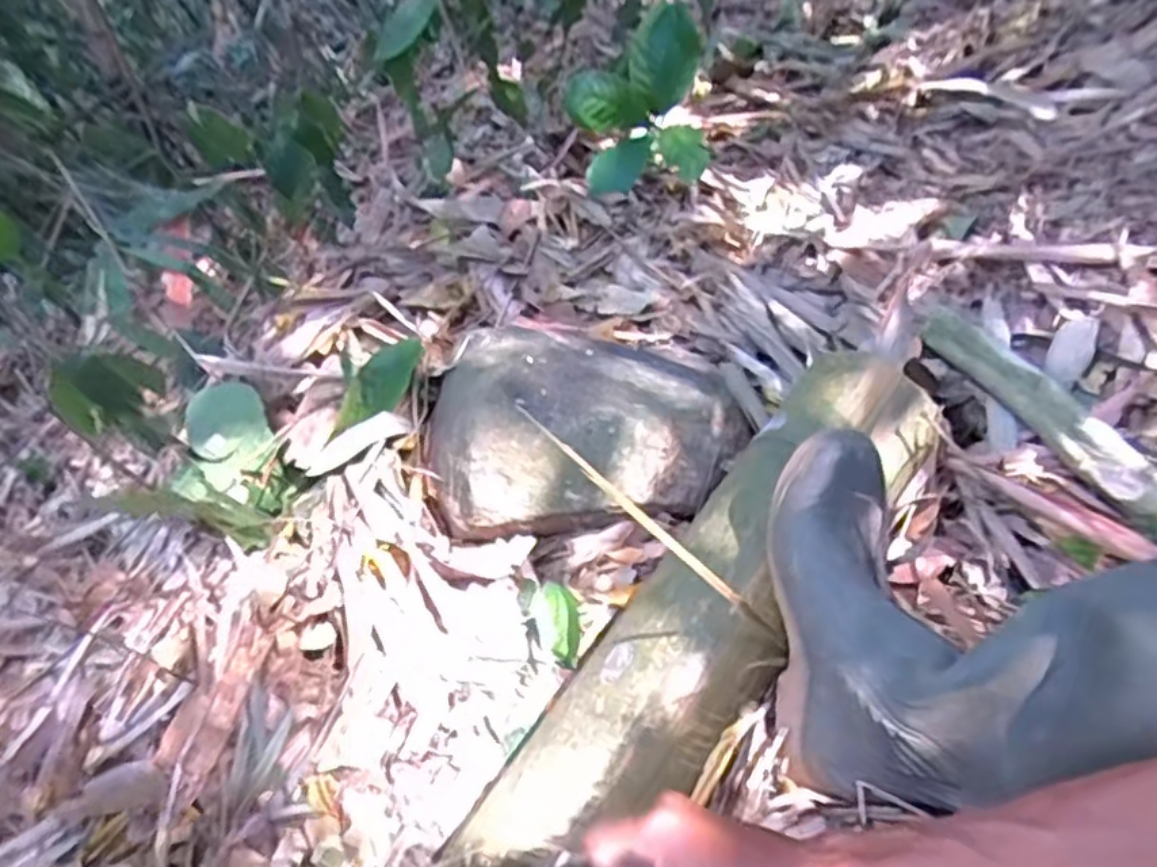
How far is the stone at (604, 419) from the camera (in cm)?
75.7
